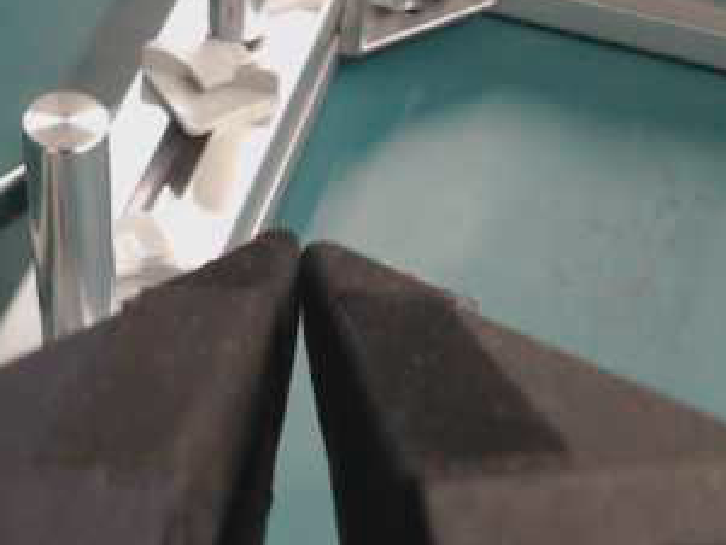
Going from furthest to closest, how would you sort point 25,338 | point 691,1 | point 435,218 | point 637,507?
1. point 691,1
2. point 435,218
3. point 25,338
4. point 637,507

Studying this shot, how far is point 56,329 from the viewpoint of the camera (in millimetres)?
215

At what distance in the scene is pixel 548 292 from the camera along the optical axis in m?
0.280

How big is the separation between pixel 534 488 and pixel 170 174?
17.2 centimetres

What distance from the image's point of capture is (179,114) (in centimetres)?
25.8

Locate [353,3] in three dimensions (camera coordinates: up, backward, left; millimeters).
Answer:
(53, -299, 2)

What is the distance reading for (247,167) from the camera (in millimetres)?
256

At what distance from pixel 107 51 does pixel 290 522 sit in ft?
0.373

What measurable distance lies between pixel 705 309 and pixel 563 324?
2.7cm

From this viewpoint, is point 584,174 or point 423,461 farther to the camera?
point 584,174

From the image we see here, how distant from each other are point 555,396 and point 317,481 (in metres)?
0.145

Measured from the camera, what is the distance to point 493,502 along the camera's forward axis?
93 mm

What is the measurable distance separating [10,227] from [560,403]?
0.187 metres

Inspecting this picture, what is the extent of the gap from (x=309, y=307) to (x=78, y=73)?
0.531 feet

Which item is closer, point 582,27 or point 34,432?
point 34,432

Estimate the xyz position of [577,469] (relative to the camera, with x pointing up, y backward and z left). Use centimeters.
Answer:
(-1.2, -9.5, -1.3)

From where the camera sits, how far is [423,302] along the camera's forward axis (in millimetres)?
134

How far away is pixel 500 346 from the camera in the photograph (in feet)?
0.396

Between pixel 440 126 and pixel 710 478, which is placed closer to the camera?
pixel 710 478

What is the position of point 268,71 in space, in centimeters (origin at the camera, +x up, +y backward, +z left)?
(3.4, -26.0, 1.6)

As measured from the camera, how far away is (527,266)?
0.284 meters

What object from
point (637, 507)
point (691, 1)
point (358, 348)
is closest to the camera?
point (637, 507)

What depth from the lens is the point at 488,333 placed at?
12.4cm
